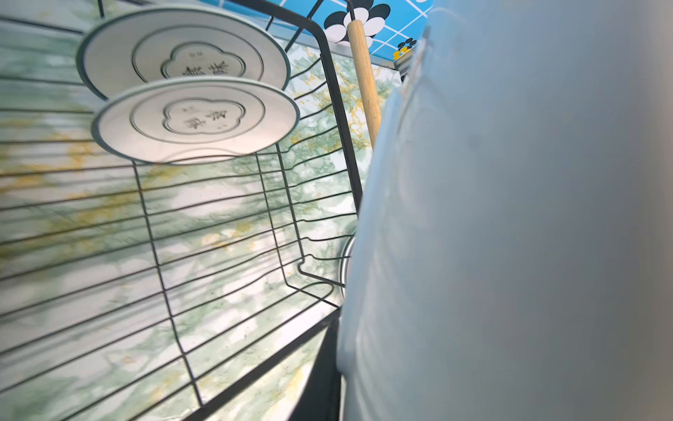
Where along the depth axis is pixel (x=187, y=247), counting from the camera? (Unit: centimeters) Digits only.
28.9
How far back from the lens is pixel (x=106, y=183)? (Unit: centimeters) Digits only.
24.9
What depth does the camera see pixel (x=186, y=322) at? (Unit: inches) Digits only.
11.0
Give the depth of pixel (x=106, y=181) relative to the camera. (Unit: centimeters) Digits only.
24.9
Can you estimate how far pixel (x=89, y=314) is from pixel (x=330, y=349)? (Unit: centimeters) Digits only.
29.9
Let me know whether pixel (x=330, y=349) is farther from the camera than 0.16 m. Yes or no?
No
